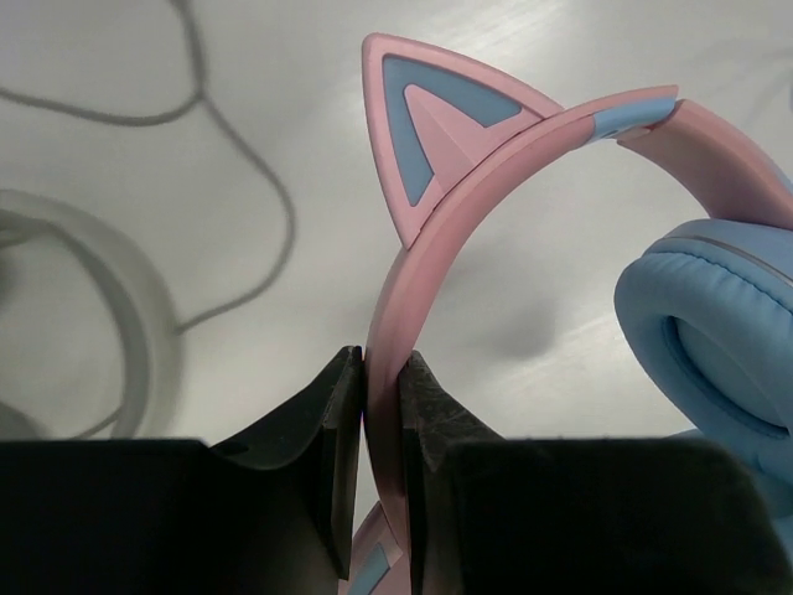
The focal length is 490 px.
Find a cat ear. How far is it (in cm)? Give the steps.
Pixel: (441, 110)
Edge pixels: (364, 44), (474, 167)
Size in the image = sqrt((474 - 364)^2 + (167 - 44)^2) = 165 px
True size: about 4.1 cm
Distance = focal length * true size / size in the image = 490 * 4.1 / 165 = 12.2 cm
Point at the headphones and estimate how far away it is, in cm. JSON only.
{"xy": [461, 133], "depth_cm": 12.1}
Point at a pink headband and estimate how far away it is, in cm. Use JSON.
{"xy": [480, 160], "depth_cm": 12.2}
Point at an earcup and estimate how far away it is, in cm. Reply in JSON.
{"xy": [703, 303], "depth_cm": 12.7}
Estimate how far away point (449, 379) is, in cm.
31.7
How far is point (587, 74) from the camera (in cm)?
28.6
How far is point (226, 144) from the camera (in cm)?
28.7
